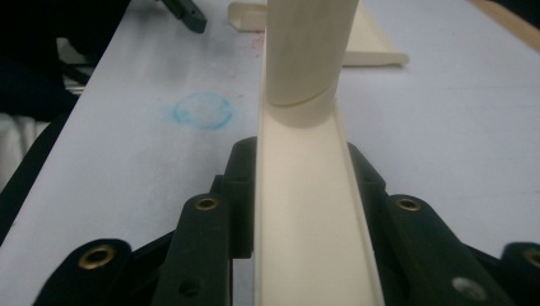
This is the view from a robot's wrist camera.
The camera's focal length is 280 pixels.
The range from the camera to point 218,134 is 21 cm.
From where the picture was taken, point 152,228 is about 16 cm away.
Point 448,176 and point 209,221 differ in depth, and the closer of them is point 209,221.
